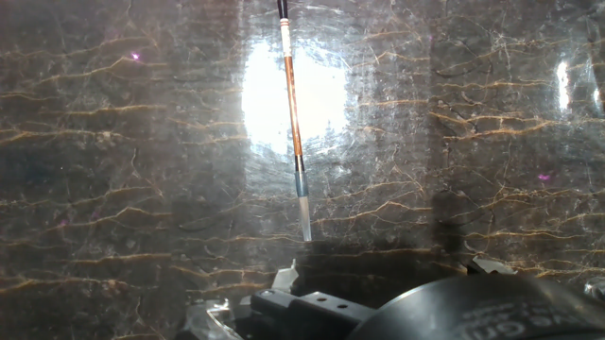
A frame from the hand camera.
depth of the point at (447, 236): 426 mm
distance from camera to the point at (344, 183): 425 mm
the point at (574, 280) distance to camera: 427 mm
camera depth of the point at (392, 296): 427 mm
